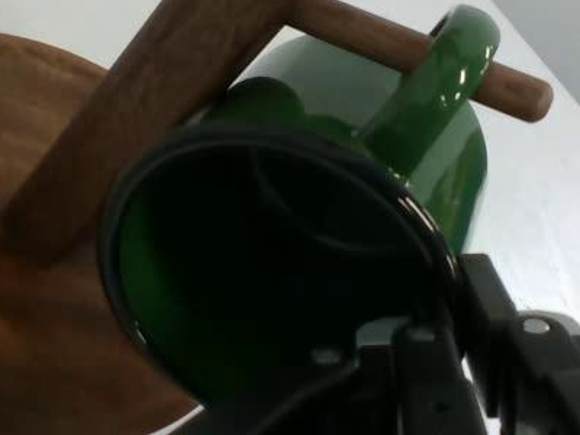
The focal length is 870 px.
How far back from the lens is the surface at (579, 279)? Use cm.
52.2 cm.
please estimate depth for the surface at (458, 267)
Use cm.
18.9 cm.
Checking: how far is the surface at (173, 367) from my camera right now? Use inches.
8.9 in.
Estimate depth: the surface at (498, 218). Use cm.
49.9 cm.
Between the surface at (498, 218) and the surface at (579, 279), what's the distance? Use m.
0.068 m.
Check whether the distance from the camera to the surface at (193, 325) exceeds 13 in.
No.
